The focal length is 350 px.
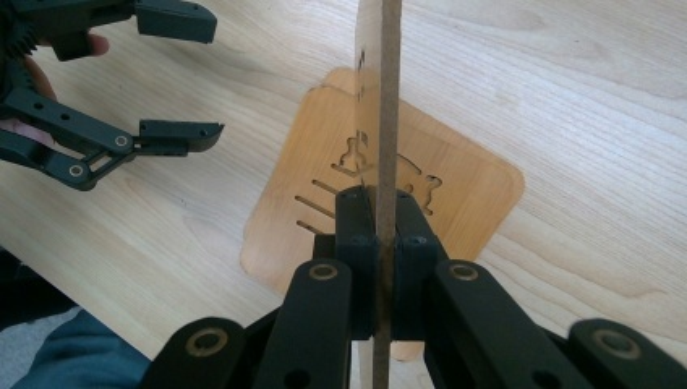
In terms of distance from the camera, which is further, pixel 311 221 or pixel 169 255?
pixel 169 255

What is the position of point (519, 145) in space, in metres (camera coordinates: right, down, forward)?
(0.103, -0.029, 0.205)

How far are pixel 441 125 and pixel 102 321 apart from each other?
31.7cm

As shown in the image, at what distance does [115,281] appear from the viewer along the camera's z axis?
0.955ft

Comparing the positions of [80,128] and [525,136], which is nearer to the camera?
[80,128]

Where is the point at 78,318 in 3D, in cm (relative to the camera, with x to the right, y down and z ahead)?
(-25.7, 12.1, 33.9)

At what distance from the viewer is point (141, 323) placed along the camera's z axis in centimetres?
28.8

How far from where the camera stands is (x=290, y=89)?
0.235 meters

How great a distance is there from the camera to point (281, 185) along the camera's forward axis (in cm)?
23.6

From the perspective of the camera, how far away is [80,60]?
27.6 centimetres

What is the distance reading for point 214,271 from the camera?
0.870 feet

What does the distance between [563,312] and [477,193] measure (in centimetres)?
8.9

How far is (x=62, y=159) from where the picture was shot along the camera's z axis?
15.1 cm

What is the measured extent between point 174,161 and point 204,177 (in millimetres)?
29

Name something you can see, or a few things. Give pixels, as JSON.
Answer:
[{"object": "board", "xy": [381, 89]}]

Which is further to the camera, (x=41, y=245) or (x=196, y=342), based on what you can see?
(x=41, y=245)

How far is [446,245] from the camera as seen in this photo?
0.701 feet

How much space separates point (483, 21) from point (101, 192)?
1.004 feet
